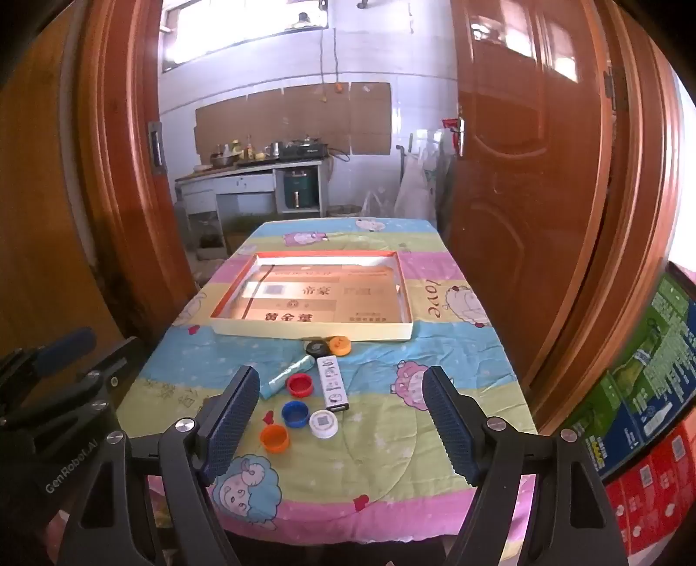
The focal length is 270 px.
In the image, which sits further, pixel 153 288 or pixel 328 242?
pixel 328 242

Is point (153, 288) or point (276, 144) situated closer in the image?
point (153, 288)

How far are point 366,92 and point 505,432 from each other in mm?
2395

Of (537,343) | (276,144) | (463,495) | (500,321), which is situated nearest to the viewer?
(463,495)

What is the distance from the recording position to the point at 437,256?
0.59 metres

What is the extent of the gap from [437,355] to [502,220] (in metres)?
0.63

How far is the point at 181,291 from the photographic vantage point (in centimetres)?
44.5

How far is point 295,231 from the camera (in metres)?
0.75

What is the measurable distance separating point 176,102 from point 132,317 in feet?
9.02

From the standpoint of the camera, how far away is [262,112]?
1.84 meters

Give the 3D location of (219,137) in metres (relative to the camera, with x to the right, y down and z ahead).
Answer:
(-1.136, -1.475, 1.963)

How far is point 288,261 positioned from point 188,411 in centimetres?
37.0

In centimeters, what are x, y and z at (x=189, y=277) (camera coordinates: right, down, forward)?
(-30.7, -4.1, 47.2)

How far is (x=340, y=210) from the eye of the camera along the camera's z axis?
83.32 inches

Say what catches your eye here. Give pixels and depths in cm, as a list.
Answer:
- flat rectangular cardboard tray [313, 331]: 36.7 cm

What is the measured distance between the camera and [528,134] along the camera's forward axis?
49.0 centimetres

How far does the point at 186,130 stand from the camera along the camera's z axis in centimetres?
191.0

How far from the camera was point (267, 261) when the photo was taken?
0.56m
